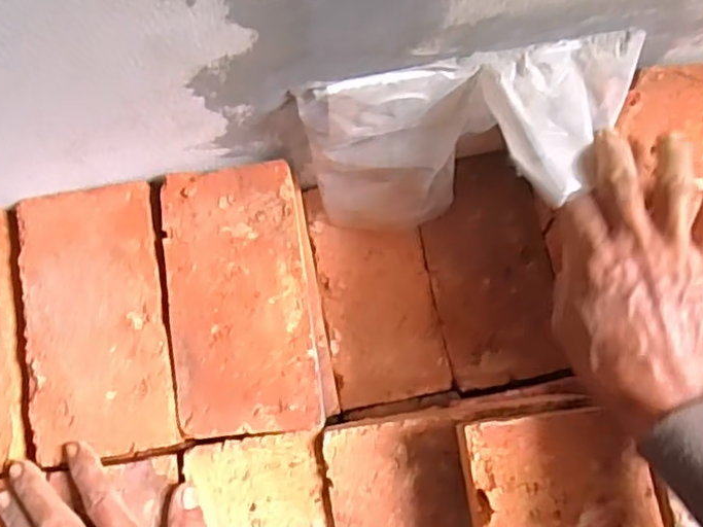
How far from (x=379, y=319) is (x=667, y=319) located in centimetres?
24.3

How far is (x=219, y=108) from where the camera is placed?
0.405 meters

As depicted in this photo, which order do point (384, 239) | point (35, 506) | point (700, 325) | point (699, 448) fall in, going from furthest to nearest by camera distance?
point (384, 239) → point (35, 506) → point (700, 325) → point (699, 448)

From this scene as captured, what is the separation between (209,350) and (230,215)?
0.095 metres

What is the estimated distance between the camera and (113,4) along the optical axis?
27.9cm

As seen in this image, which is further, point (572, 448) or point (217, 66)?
point (572, 448)

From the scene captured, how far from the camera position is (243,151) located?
1.547 ft

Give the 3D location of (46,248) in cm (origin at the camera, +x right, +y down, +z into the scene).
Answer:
(-21.6, -1.1, 47.4)

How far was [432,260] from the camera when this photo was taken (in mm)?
575

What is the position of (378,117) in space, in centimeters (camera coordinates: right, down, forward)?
(1.7, -9.1, 43.1)

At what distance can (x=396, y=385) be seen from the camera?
0.553 m

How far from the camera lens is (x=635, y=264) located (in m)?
0.371

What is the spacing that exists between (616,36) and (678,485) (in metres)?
0.245

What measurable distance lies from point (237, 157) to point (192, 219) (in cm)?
5.5

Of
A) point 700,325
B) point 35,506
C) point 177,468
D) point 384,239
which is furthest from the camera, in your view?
point 384,239

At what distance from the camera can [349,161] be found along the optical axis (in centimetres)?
46.9

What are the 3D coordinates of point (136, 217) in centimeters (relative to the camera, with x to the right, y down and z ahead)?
(-15.3, -3.3, 47.9)

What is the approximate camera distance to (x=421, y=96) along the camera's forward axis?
42.5 cm

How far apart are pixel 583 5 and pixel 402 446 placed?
0.926 ft

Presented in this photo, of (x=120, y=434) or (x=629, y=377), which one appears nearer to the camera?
(x=629, y=377)

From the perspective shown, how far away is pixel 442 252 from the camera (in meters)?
0.575

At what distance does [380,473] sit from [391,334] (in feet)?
0.459
